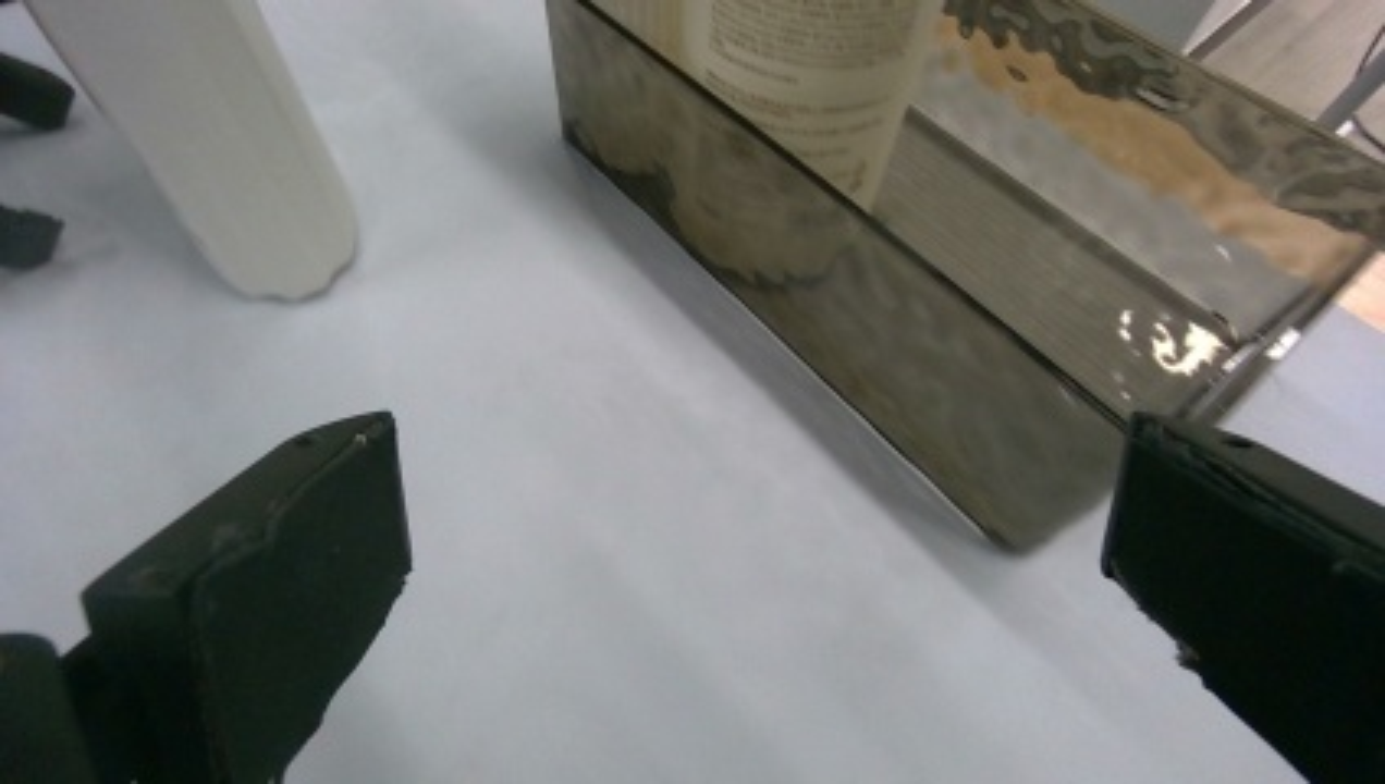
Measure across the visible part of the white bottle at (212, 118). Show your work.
Real size ~ 5.0 cm
Edge pixels: (148, 165), (286, 65)
Apparent size = sqrt((286 - 148)**2 + (165 - 65)**2) = 170 px
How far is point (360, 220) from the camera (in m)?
0.285
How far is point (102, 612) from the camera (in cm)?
5.3
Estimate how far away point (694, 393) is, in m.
0.249
